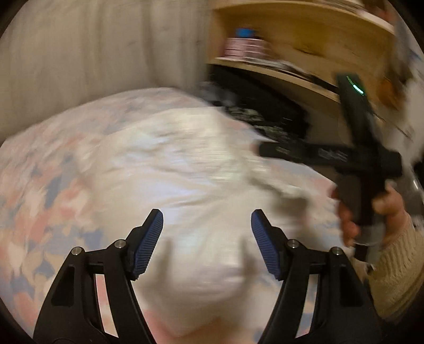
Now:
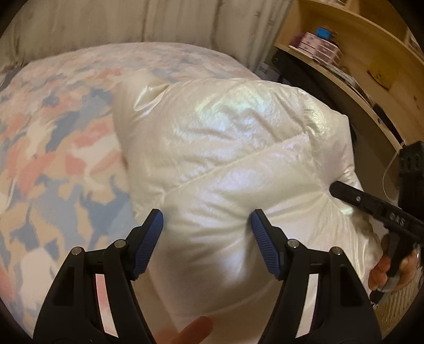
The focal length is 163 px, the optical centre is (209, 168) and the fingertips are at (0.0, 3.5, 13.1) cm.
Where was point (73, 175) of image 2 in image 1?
[69, 219]
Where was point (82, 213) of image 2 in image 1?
[80, 241]
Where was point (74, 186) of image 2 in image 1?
[71, 227]
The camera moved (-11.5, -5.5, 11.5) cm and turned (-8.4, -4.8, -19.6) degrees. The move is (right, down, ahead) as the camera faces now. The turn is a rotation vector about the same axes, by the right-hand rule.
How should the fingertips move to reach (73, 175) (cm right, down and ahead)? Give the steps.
Same point in image 1: (69, 219)
Lens distortion: too large to triangulate
Depth by eye ≈ 21.3 cm
Right of the camera ≈ -24.1 cm
Down from the camera ≈ 1.2 cm
Offset = (right, down, depth) − fingertips = (-24.1, 1.2, 21.3) − (0.0, 3.5, 13.1) = (-24.1, -2.3, 8.2) cm
Would the fingertips close on that exact spot? no
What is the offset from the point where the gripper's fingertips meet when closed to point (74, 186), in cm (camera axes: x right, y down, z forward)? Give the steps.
Same point in image 1: (71, 227)
Lens distortion: too large to triangulate
Depth by eye ≈ 20.3 cm
Right of the camera ≈ -22.8 cm
Down from the camera ≈ 3.1 cm
Offset = (right, down, depth) − fingertips = (-22.8, 3.1, 20.3) − (0.0, 3.5, 13.1) = (-22.8, -0.4, 7.2) cm
Would the fingertips close on that exact spot? no
